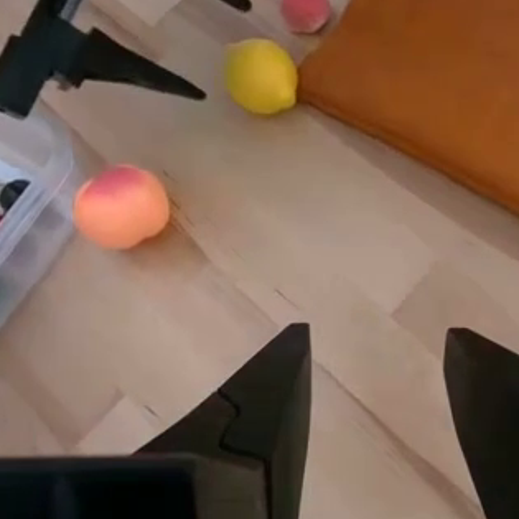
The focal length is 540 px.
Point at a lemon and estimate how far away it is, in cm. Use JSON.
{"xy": [259, 71], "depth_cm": 32.3}
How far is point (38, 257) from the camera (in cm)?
35.0
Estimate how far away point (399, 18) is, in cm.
35.0
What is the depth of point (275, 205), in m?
0.338
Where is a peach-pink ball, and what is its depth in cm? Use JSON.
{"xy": [119, 201], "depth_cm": 30.3}
